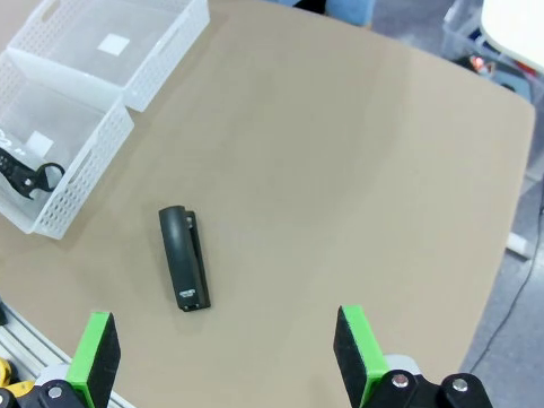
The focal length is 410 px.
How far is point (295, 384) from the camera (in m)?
0.41
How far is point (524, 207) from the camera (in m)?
1.23
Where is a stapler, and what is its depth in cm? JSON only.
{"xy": [182, 259], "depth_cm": 43.9}
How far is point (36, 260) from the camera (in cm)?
52.8
